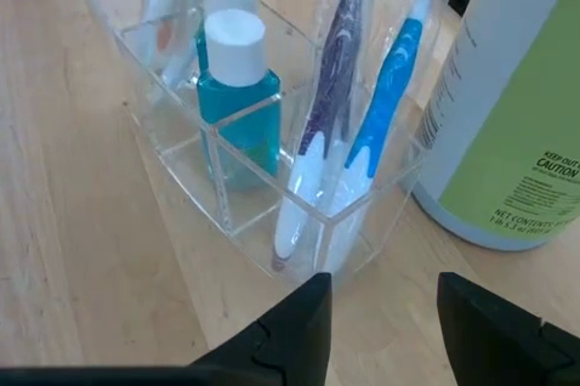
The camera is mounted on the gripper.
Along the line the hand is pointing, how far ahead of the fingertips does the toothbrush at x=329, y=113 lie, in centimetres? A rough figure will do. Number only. 7
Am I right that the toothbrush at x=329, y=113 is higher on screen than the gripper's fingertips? yes
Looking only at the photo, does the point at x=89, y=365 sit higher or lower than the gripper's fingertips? lower
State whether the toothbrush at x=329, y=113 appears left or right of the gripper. left
